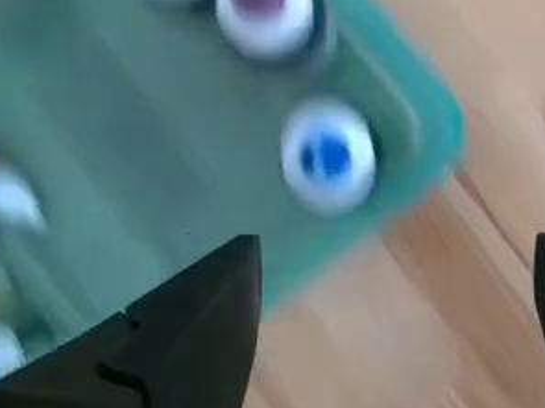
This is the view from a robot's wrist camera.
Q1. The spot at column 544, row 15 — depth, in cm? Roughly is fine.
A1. 24

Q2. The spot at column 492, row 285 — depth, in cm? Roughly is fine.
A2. 26

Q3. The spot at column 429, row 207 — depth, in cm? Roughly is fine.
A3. 26

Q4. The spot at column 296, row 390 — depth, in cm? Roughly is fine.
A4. 28

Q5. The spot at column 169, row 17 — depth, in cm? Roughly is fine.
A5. 27

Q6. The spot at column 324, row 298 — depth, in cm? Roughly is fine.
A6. 27

